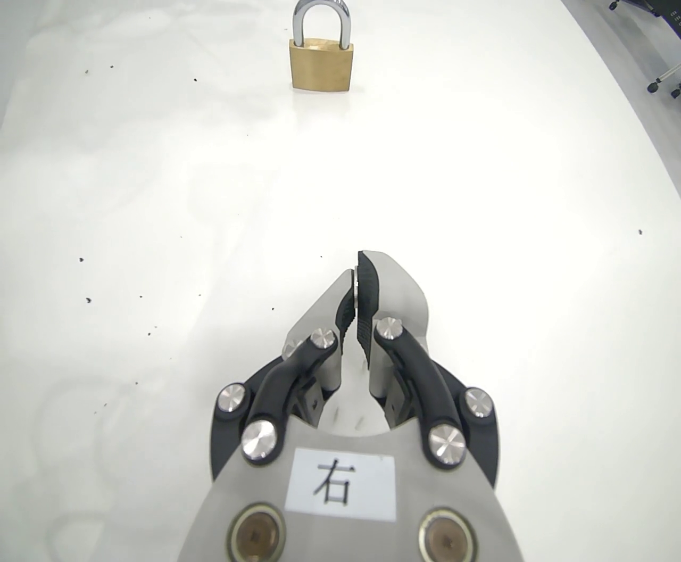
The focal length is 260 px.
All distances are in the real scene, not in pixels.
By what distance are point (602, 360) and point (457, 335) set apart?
0.340 ft

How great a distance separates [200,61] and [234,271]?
18.0 centimetres

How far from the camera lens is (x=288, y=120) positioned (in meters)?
0.183

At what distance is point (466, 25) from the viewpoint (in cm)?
22.9

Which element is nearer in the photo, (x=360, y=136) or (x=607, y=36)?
(x=360, y=136)

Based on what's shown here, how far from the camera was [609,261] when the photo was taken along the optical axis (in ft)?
0.581

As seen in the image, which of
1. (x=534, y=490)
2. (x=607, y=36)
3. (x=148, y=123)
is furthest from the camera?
(x=607, y=36)

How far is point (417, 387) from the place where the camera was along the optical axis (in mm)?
69

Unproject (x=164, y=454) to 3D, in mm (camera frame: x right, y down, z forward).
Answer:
(-96, 101, 126)

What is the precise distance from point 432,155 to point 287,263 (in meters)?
0.129

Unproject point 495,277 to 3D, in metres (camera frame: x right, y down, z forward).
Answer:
(0.098, 0.008, 0.165)

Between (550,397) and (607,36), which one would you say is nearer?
(550,397)

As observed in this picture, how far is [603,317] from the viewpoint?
0.166 meters

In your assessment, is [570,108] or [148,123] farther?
[570,108]

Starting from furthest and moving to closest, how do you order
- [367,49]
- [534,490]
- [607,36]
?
[607,36] → [367,49] → [534,490]

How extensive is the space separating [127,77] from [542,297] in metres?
0.350

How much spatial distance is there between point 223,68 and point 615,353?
353 millimetres

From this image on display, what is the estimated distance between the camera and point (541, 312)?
0.162 metres

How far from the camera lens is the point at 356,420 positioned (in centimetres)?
13.7

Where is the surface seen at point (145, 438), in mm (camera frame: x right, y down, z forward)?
(-107, 93, 127)

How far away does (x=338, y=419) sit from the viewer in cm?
13.6

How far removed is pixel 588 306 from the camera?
0.546ft

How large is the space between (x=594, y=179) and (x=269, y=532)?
11.31 inches
